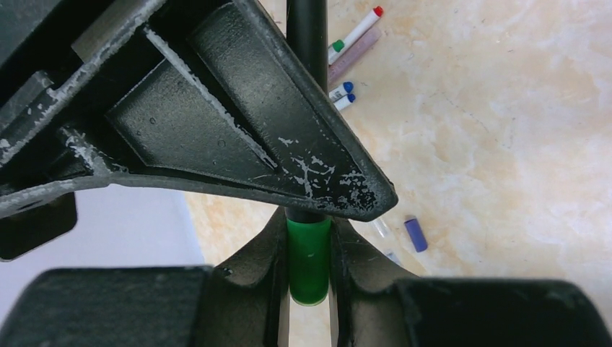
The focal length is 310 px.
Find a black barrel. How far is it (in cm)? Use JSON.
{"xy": [307, 29], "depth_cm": 8.9}
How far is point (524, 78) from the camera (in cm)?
22.0
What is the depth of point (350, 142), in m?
0.088
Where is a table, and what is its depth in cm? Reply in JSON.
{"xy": [505, 144], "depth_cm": 23.7}
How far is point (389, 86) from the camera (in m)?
0.291
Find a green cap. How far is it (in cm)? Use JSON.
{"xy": [309, 267], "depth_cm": 10.8}
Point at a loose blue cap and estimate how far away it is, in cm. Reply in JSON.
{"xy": [414, 235], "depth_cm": 29.5}
